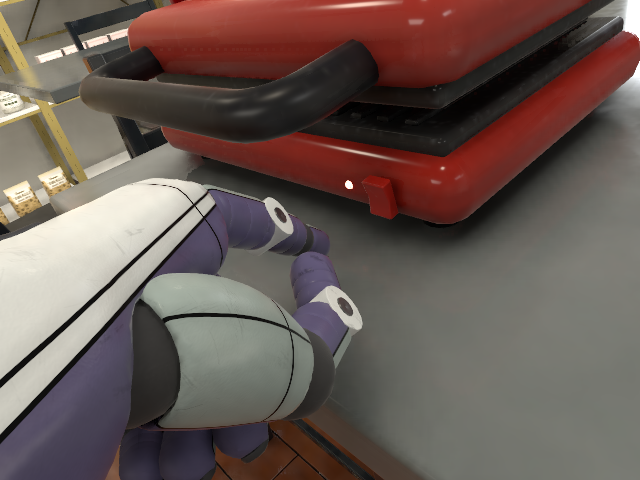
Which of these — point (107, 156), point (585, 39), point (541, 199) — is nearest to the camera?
point (541, 199)

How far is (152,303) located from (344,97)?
0.458 feet

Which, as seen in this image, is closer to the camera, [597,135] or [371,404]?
[371,404]

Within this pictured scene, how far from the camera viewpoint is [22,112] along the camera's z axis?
1.885 meters

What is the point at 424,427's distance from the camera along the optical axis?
0.519 feet

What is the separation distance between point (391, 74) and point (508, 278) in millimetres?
101

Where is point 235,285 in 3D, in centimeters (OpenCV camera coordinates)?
(-1.7, 0.9, 9.6)

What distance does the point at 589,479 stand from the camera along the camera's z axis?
134mm

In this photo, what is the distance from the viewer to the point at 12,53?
1.810 m

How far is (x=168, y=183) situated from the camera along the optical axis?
11.9cm

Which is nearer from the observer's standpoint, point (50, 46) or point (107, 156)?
point (50, 46)

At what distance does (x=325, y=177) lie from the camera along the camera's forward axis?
0.883ft

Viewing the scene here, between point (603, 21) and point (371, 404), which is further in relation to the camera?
point (603, 21)

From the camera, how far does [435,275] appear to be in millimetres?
222

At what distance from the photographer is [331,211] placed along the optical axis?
0.962 feet

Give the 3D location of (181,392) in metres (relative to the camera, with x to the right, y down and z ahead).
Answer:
(-0.023, 0.026, 0.081)

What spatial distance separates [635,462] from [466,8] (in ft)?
0.525

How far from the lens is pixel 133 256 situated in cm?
8.5

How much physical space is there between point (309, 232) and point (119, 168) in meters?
0.324

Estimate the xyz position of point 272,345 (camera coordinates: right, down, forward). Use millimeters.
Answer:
(-9, 21, 94)

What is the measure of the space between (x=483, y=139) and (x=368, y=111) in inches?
2.47

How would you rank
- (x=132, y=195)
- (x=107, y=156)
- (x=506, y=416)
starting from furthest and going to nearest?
(x=107, y=156)
(x=506, y=416)
(x=132, y=195)

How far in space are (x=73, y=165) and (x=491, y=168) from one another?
2173 mm
